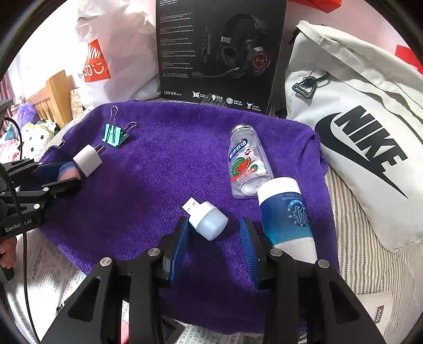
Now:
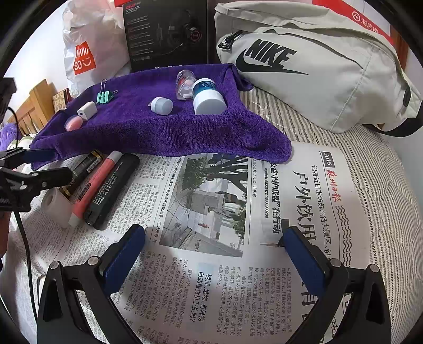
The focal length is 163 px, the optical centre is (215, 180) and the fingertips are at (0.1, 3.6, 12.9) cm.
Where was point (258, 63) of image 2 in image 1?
[351, 146]
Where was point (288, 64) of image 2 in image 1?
[392, 172]
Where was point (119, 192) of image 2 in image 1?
out of view
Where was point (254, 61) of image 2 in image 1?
[346, 140]
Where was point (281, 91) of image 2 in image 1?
[370, 201]
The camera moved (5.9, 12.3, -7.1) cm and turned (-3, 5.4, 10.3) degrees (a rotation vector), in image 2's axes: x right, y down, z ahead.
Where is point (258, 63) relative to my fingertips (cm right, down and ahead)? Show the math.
Same point in image 1: (351, 146)
Lens distortion: too large to triangulate
Estimated depth ≈ 21.5 cm
Right of the camera ≈ 7.2 cm
Down from the camera ≈ -19.5 cm
From the fingertips = (right, down, depth) - fingertips = (7.2, -19.5, 21.5) - (0.1, 3.6, 12.9) = (7.1, -23.1, 8.6) cm
Between the fingers? no
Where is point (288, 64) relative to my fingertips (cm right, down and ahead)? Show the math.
Same point in image 1: (392, 172)
Lens distortion: too large to triangulate
Estimated depth ≈ 17.4 cm
Right of the camera ≈ 10.6 cm
Down from the camera ≈ -16.7 cm
From the fingertips = (right, down, depth) - fingertips = (10.6, -16.7, 17.4) - (0.1, 3.6, 12.9) = (10.5, -20.3, 4.5) cm
Between the fingers? no
